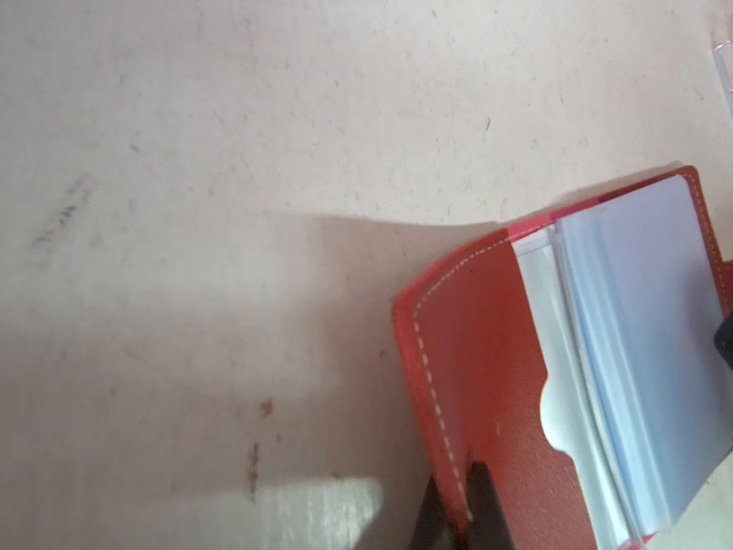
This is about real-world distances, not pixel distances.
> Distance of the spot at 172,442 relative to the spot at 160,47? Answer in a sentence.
It comes to 68 mm.
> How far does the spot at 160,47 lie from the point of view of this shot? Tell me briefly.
86 mm from the camera.
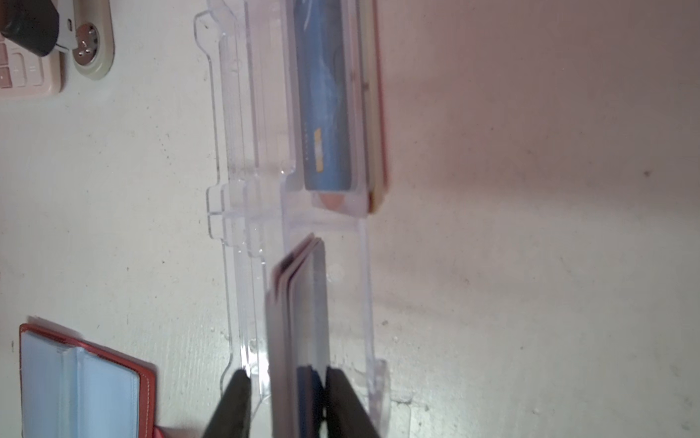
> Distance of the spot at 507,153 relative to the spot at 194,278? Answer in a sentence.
It comes to 193 mm.
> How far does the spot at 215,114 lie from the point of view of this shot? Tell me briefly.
199 mm from the camera.
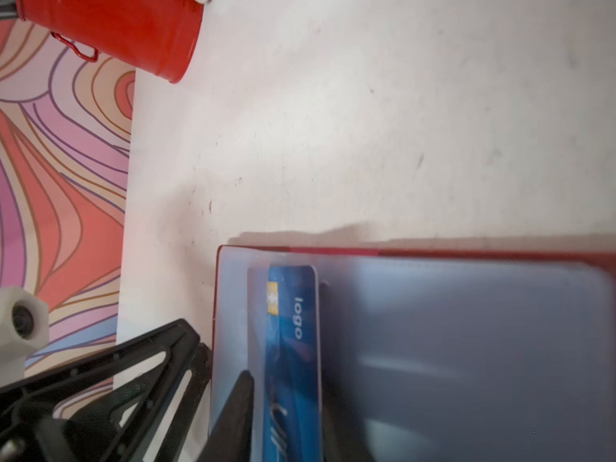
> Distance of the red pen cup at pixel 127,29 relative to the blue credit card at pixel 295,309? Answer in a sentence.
It comes to 250 mm.
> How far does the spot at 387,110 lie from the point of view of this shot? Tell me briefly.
92 mm from the camera.
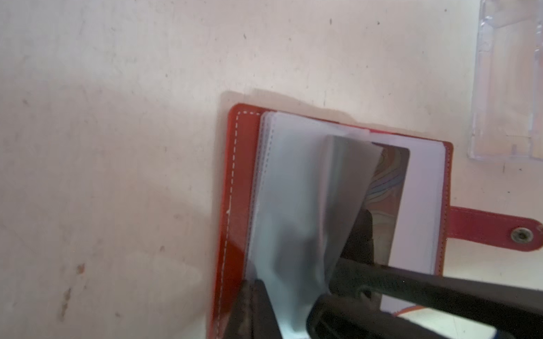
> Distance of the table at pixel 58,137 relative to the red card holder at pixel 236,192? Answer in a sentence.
It comes to 63 mm.
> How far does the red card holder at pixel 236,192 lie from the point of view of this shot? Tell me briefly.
96 mm from the camera.
